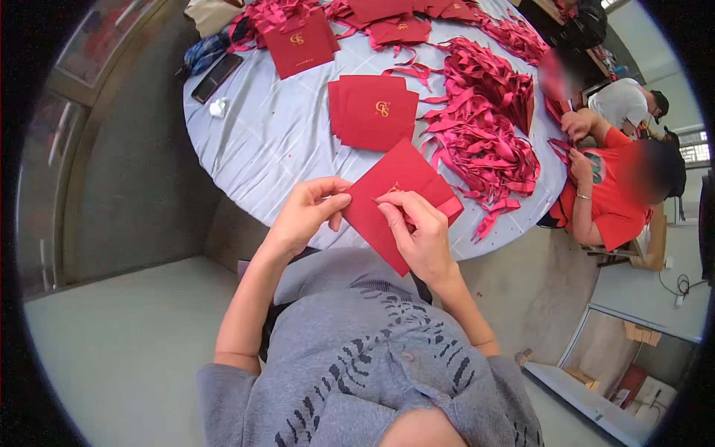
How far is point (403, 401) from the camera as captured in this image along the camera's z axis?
0.135 meters

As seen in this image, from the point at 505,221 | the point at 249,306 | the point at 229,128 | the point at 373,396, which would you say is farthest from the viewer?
the point at 505,221

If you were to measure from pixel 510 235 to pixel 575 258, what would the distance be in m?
1.755

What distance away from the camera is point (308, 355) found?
17.4 centimetres

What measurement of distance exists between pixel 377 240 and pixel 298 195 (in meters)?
0.117

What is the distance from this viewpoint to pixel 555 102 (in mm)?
470

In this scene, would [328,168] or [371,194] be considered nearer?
[371,194]

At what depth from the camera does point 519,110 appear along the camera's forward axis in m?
0.444

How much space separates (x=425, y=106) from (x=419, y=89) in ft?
0.191

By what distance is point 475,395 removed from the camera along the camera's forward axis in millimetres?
144

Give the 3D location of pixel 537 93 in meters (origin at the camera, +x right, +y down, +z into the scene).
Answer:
(0.562, -0.439, 0.505)

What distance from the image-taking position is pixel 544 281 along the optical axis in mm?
1316

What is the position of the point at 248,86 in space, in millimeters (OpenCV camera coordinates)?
(-295, -349, 435)

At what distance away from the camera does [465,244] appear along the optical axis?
0.487 m

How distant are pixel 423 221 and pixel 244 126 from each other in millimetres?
459

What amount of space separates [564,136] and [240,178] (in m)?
0.958

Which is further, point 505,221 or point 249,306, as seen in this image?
point 505,221

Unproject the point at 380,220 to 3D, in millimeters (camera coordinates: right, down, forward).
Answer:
(17, -9, 294)

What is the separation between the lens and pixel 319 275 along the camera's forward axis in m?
0.352

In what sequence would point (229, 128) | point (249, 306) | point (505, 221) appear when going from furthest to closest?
point (505, 221) > point (229, 128) > point (249, 306)

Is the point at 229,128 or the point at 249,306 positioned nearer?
the point at 249,306

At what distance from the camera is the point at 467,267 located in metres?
1.441

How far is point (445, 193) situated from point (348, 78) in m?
0.308
